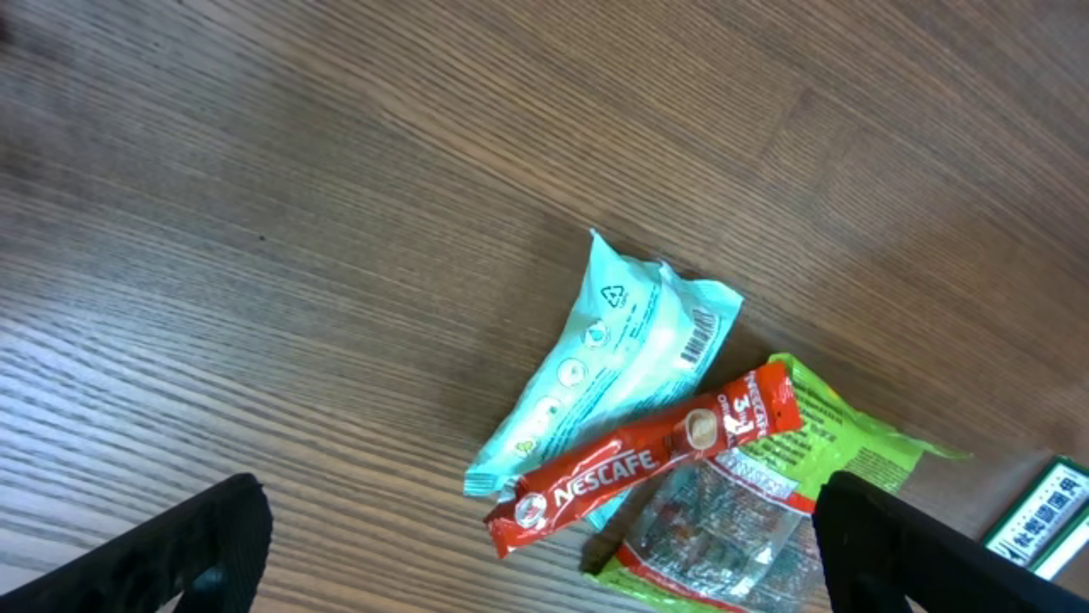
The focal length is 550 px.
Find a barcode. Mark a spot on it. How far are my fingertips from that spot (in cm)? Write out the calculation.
Where the fingertips would meet: at (539, 503), depth ≈ 9.5 cm
Barcode: at (705, 320), depth ≈ 24.1 cm
Ahead = object depth − fingertip depth = 24.1 − 9.5 = 14.6 cm
Right of the fingertips ≈ 7.1 cm
Down from the fingertips ≈ -2.8 cm
Total distance = √(ahead² + right² + down²) = √(14.6² + 7.1² + (-2.8)²) = 16.5 cm
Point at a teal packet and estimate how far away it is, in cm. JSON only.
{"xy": [625, 365], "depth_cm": 23.0}
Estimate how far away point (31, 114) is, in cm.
18.5
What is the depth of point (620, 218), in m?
0.245
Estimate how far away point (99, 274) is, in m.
0.204
